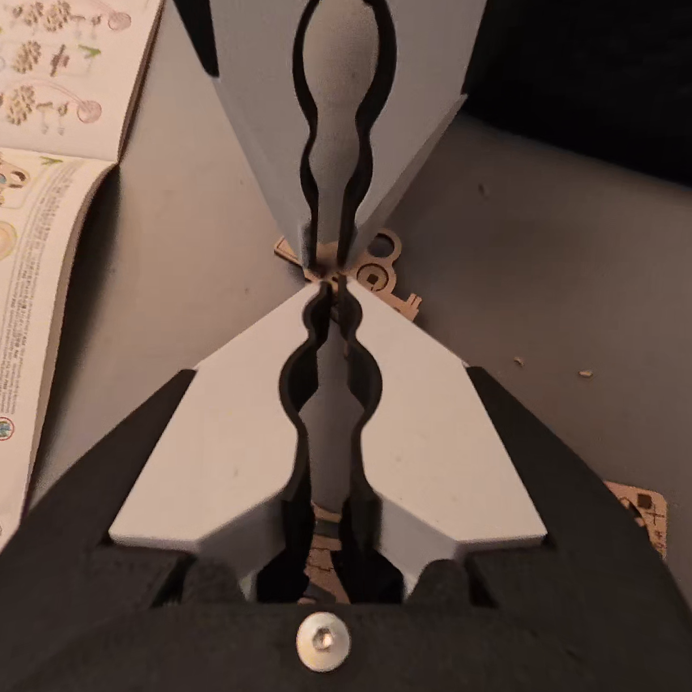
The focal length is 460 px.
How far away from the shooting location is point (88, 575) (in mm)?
61

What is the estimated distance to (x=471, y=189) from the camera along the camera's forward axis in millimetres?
178

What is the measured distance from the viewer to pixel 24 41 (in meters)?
0.185

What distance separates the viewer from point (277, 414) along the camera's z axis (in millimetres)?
85

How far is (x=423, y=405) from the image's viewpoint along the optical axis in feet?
0.287

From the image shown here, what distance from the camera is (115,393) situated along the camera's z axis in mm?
162

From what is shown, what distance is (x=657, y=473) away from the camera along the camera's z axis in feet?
0.525

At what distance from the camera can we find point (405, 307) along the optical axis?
6.29 inches

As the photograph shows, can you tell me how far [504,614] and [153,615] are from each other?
4.0cm

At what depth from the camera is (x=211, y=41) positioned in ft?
0.335

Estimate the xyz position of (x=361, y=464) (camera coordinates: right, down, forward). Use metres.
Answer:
(0.002, 0.019, 0.076)

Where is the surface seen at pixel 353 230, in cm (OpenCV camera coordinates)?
(0.2, -3.6, 14.0)

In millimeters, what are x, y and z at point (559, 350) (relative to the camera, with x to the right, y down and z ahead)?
(77, 1, 167)
